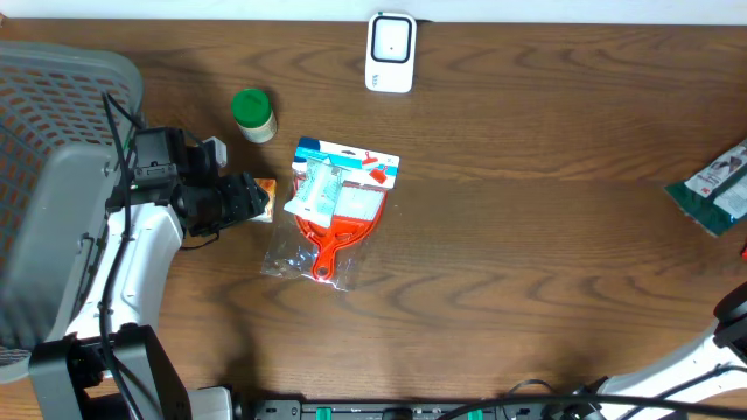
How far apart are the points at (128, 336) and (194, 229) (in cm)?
36.7
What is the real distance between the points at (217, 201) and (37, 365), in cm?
35.0
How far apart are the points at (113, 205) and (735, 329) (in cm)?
65.2
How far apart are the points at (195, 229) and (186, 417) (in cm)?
34.8
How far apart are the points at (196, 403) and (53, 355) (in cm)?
20.6
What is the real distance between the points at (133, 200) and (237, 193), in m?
0.186
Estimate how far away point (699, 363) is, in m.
0.570
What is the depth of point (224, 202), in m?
0.747
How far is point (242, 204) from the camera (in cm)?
74.8
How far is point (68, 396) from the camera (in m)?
0.417
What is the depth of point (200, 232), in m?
0.774
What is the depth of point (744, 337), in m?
0.529
